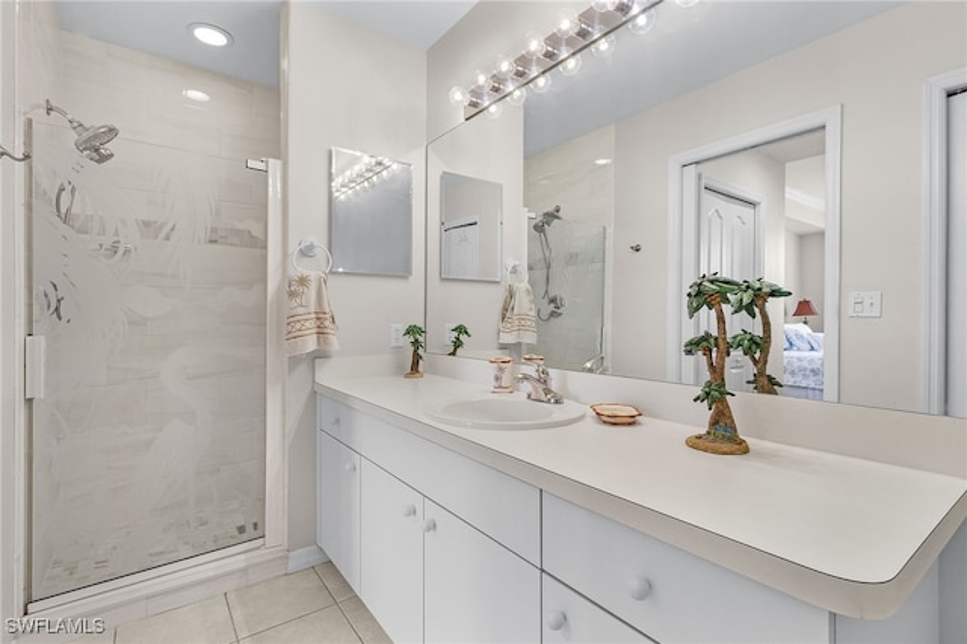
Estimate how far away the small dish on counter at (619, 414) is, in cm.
118.1
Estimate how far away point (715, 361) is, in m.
0.979
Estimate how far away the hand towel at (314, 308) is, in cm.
181.6
